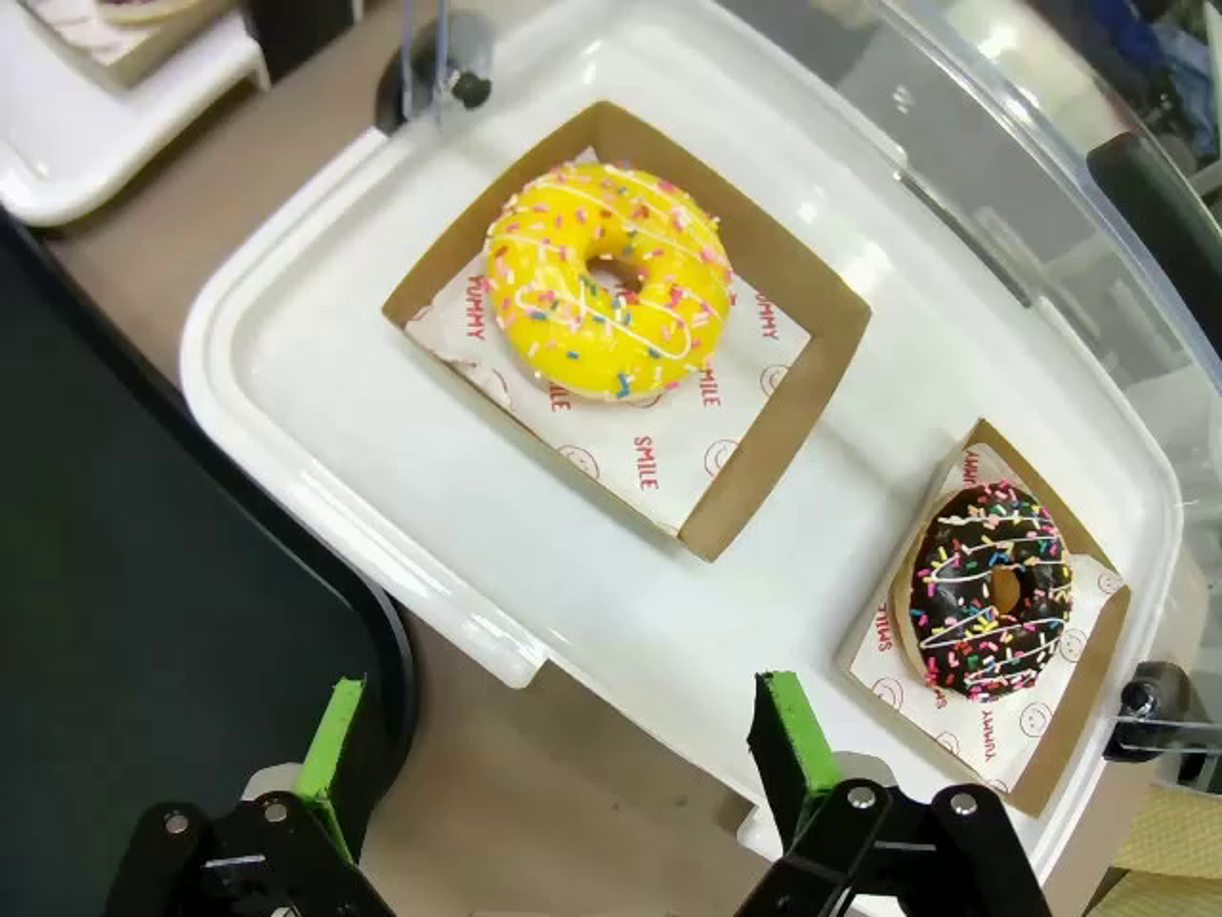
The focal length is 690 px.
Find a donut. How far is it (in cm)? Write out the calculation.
Location: (613, 344)
Endpoints: (487, 281), (730, 281)
Size in pixels = 730 - 487 = 243 px
Physical size ≈ 9.0 cm
Distance from the camera = focal length × physical size / size in pixels = 690 × 9.0 / 243 = 25.6 cm
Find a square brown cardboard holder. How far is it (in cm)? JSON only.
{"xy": [778, 266], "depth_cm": 27.3}
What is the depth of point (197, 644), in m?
0.218
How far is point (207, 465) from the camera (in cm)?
22.9
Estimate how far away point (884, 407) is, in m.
0.296
